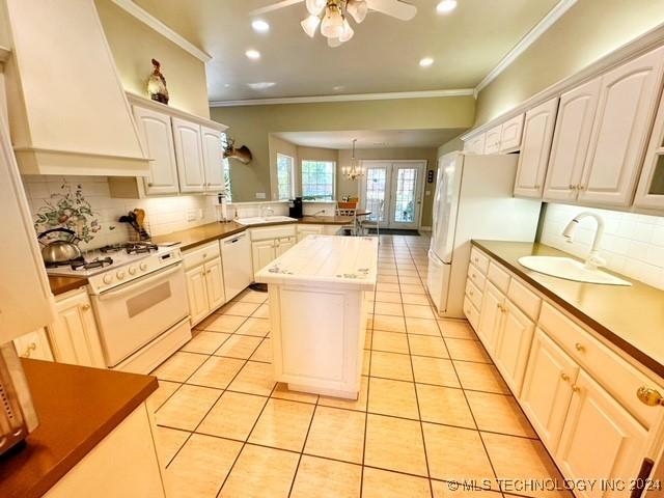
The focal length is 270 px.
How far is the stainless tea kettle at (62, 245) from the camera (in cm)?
176.4
